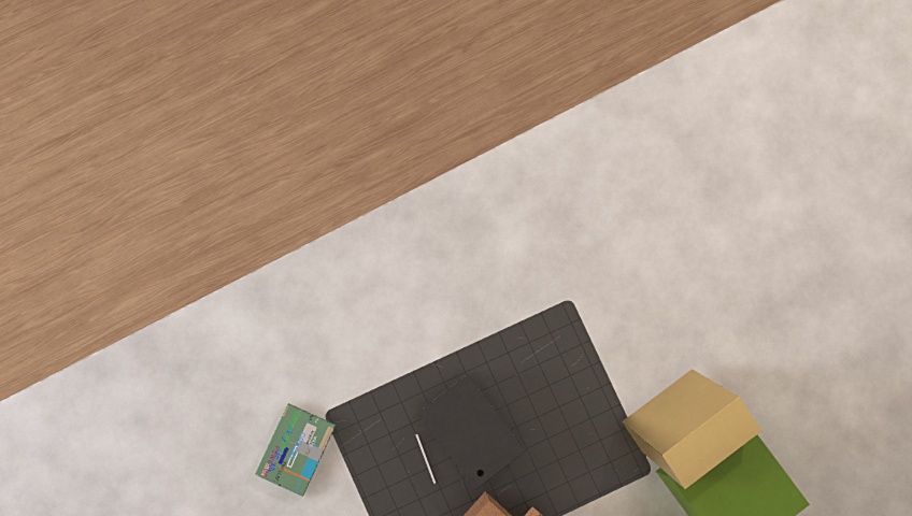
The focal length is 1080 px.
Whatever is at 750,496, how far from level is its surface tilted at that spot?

0°

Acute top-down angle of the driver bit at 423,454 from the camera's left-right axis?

69°

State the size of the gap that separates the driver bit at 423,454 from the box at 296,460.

8.6 cm

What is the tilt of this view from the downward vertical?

6°

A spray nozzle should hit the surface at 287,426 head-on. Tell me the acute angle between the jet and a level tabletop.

90°

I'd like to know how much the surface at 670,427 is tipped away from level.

73°

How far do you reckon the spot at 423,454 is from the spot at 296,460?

13.6 cm

